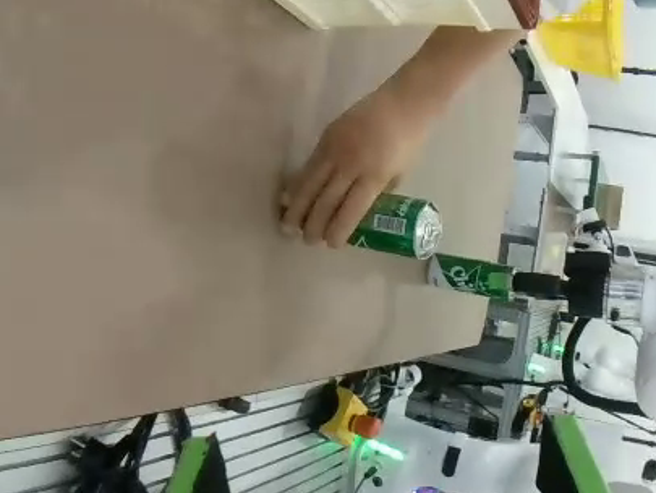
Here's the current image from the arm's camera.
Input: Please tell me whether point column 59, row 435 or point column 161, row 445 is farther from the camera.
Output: Point column 161, row 445
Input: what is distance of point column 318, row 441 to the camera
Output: 36.8 inches
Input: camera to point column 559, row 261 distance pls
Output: 112.8 inches
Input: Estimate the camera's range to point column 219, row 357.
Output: 19.2 inches
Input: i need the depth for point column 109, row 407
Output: 15.2 inches
